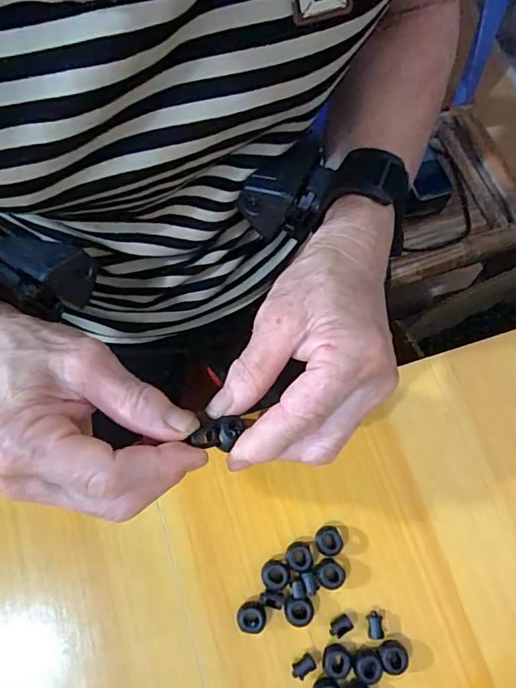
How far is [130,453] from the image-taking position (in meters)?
0.197

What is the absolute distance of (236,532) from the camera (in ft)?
1.011

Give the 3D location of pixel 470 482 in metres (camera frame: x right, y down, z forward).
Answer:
(0.142, 0.093, 0.320)

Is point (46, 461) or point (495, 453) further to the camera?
point (495, 453)

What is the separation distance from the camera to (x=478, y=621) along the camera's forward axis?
11.57 inches

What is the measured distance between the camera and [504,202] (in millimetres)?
677

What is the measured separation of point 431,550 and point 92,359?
0.243 m

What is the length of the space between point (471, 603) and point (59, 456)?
0.266m

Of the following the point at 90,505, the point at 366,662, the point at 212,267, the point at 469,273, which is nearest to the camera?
the point at 90,505

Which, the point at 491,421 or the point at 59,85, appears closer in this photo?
the point at 59,85

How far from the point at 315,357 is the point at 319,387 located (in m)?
0.014

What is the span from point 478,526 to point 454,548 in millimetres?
22

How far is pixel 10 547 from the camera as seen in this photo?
1.009 ft

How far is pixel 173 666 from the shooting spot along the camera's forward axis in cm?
28.7

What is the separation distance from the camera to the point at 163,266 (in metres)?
0.338

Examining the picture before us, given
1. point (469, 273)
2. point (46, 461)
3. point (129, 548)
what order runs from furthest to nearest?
1. point (469, 273)
2. point (129, 548)
3. point (46, 461)

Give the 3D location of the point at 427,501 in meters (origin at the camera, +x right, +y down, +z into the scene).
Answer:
(0.112, 0.104, 0.316)

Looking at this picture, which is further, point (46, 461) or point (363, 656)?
point (363, 656)

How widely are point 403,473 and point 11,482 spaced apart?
0.238 m

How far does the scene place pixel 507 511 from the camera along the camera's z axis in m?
0.314

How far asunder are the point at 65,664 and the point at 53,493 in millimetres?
161

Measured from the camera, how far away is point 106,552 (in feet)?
1.005

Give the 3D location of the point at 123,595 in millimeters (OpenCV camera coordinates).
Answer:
(-86, 160, 300)
